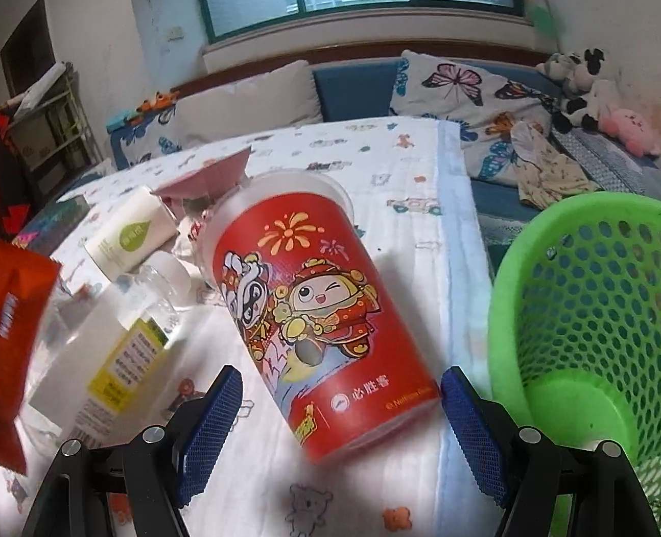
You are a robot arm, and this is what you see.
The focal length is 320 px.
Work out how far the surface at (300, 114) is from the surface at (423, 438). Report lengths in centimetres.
115.4cm

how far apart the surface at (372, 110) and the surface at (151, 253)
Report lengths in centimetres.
106.1cm

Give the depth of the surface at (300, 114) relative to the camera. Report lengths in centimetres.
106.6cm

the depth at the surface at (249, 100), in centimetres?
104.0cm

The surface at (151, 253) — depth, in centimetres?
27.3cm

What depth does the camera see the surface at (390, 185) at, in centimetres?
29.6cm

